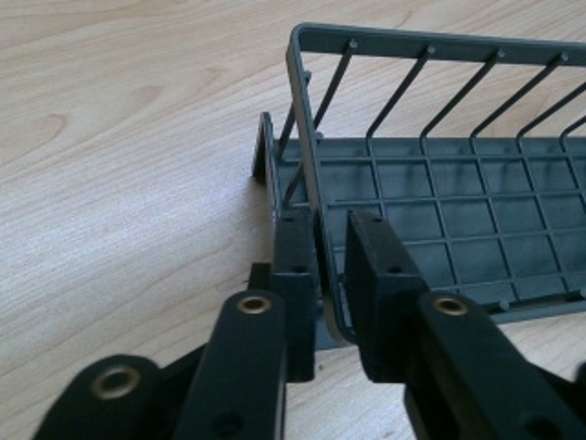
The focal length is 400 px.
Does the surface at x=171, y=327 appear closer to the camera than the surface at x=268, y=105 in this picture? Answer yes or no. yes
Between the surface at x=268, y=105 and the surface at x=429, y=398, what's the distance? Best guess: 19.2 cm.
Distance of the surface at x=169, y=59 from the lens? Depth: 22.3 cm.
